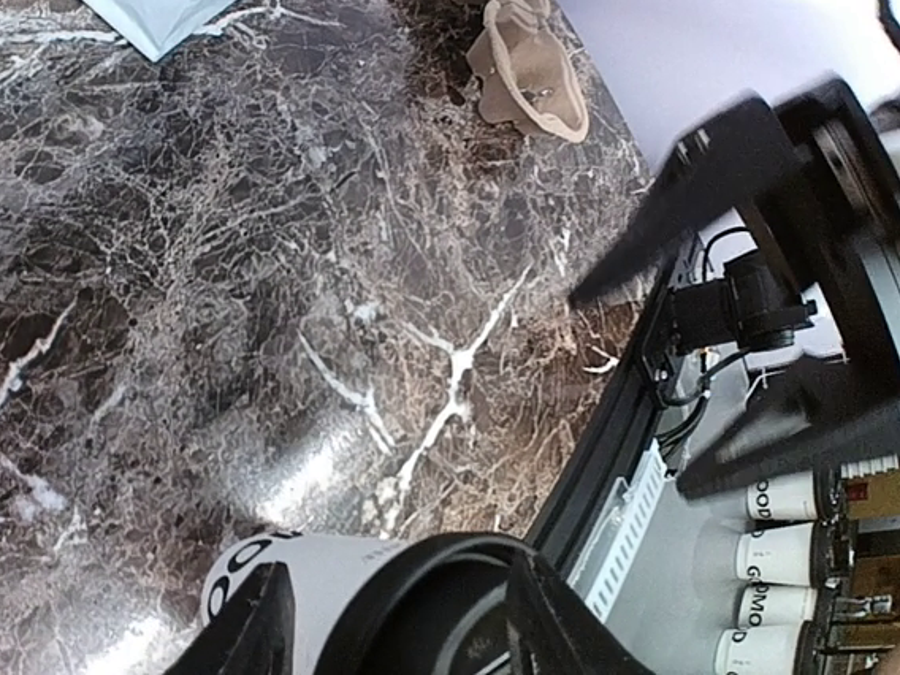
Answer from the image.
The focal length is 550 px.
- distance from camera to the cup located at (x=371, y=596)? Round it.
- 11 cm
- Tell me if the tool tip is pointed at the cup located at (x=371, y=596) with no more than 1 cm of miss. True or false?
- false
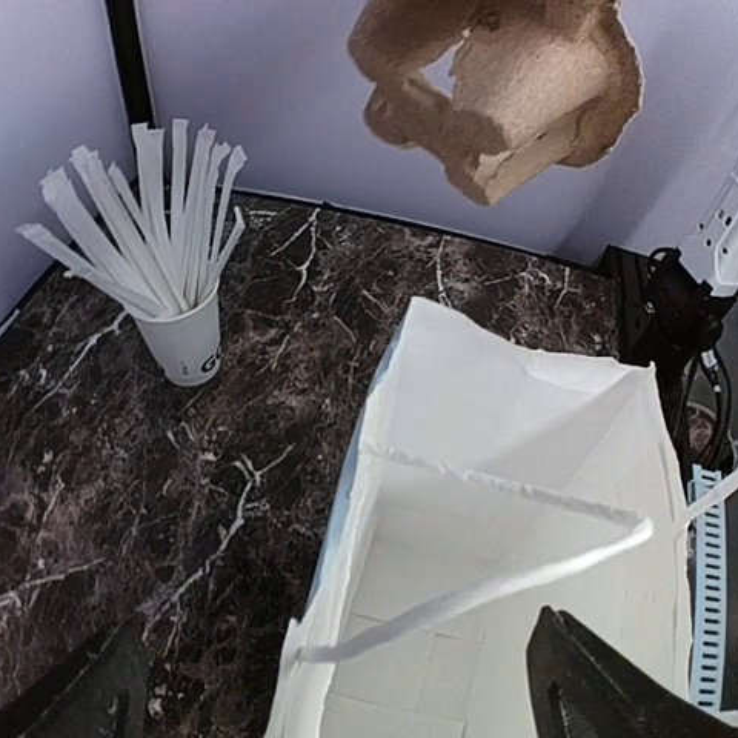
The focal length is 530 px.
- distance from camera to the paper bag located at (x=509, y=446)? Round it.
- 25 cm
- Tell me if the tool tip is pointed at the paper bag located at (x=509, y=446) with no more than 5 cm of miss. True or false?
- false
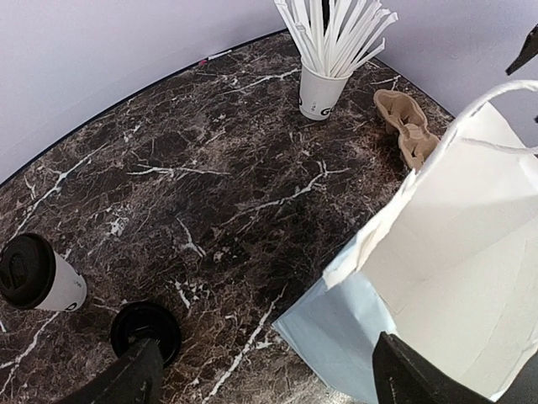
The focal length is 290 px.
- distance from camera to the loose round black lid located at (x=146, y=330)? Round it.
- 32 cm
